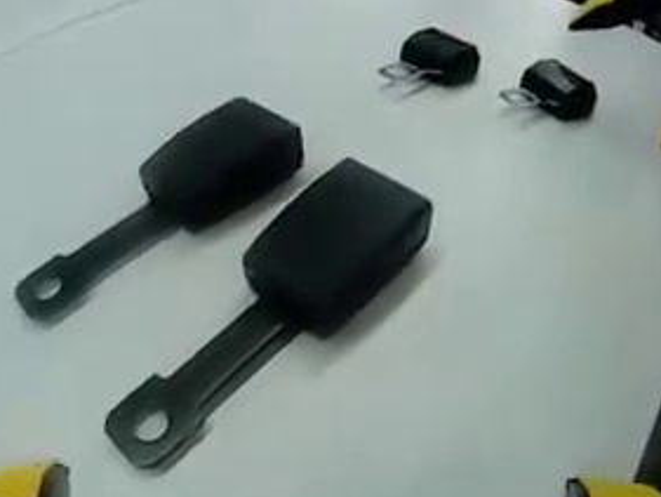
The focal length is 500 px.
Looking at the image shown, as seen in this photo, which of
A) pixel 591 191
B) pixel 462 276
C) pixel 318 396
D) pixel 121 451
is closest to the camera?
pixel 121 451

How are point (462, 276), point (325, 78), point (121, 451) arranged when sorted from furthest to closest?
point (325, 78), point (462, 276), point (121, 451)

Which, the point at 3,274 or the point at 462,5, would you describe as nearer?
the point at 3,274

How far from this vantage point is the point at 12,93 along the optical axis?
0.293 m

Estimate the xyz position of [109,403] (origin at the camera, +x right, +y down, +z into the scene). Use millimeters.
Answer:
(-79, 56, 160)

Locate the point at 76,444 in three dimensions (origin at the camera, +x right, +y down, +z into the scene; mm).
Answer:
(-88, 69, 148)

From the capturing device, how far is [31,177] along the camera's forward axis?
236 millimetres

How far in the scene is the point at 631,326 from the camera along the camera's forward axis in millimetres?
203

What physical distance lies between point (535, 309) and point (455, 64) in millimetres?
203

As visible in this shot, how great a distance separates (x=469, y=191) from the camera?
0.256 m

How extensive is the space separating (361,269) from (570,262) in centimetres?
11.5

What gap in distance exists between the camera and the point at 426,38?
1.126ft

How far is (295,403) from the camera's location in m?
0.170

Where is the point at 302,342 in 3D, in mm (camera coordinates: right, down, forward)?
(-11, 36, 187)

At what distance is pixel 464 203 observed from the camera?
24.9cm

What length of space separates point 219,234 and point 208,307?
0.040 metres

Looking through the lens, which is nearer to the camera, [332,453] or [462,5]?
[332,453]

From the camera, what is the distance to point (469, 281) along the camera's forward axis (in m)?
0.214

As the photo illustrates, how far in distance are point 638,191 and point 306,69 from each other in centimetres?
23.8

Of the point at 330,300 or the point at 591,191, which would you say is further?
the point at 591,191

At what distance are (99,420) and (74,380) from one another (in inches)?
0.80

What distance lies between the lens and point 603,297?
0.214 metres

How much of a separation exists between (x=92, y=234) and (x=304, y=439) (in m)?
0.135
